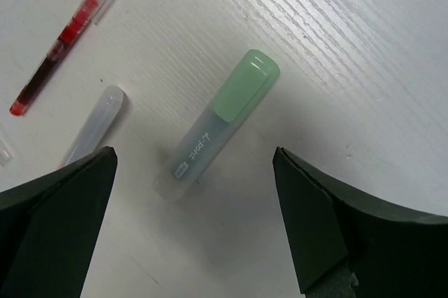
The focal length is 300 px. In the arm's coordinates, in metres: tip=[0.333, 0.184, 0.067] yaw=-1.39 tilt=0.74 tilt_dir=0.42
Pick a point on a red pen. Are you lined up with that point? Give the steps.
Red pen: at (64, 38)
Spot straight below the gripper: (211, 135)
Offset right in the image ≈ -0.104 m
Offset up in the image ≈ 0.064 m
Image right, in the arm's axes = (cos(yaw), sin(yaw)) = (cos(-1.39), sin(-1.39)) = (0.180, -0.984)
Image up, in the arm's axes = (-sin(yaw), cos(yaw)) = (0.984, 0.180)
Move = offset right · image right + offset up · image up = -0.104 · (0.180, -0.984) + 0.064 · (0.984, 0.180) = (0.044, 0.114) m
Target = tip + move = (0.333, 0.184) + (0.044, 0.114) = (0.377, 0.298) m
Length of the move = √(0.044² + 0.114²) = 0.122 m
Lined up (within 0.02 m)? 0.122 ≥ 0.02, so no
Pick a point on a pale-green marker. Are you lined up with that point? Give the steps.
Pale-green marker: at (218, 121)
Spot straight below the gripper: (211, 135)
Offset right in the image ≈ 0.005 m
Offset up in the image ≈ 0.010 m
Image right, in the arm's axes = (cos(yaw), sin(yaw)) = (cos(-1.39), sin(-1.39)) = (0.180, -0.984)
Image up, in the arm's axes = (-sin(yaw), cos(yaw)) = (0.984, 0.180)
Move = offset right · image right + offset up · image up = 0.005 · (0.180, -0.984) + 0.010 · (0.984, 0.180) = (0.011, -0.003) m
Target = tip + move = (0.333, 0.184) + (0.011, -0.003) = (0.344, 0.181) m
Length of the move = √(0.011² + (-0.003)²) = 0.011 m
Lined up (within 0.02 m)? 0.011 < 0.02, so yes
